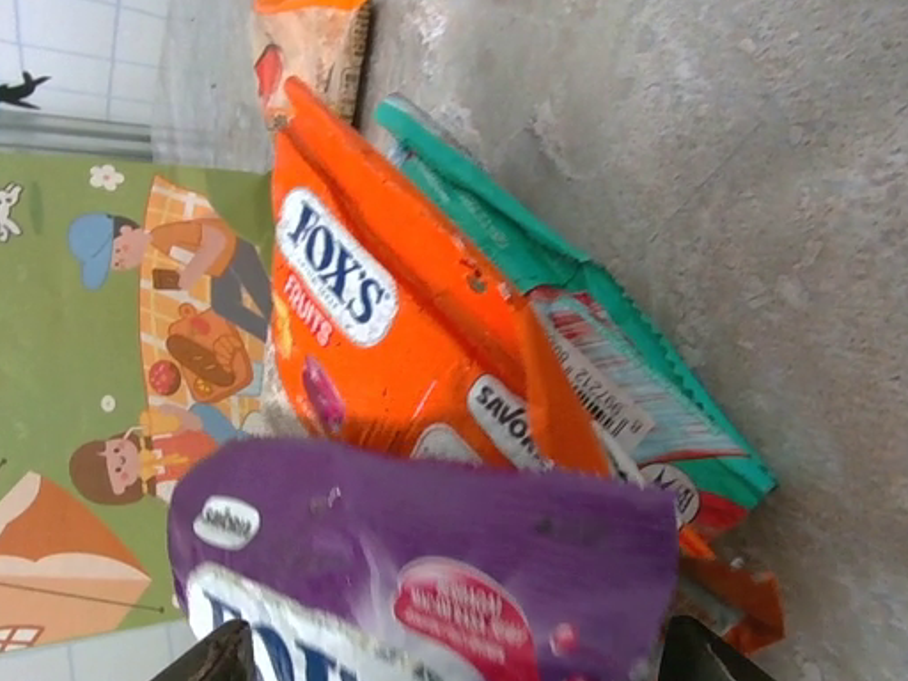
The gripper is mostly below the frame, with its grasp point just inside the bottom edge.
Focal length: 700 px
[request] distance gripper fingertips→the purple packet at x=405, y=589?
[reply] The separation between the fingertips and the purple packet at x=405, y=589 measures 1.3 centimeters.
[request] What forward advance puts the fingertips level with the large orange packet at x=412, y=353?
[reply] Along where the gripper points, the separation between its tips and the large orange packet at x=412, y=353 is 4.5 centimeters.
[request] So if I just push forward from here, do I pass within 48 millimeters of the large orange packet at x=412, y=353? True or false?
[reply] True.
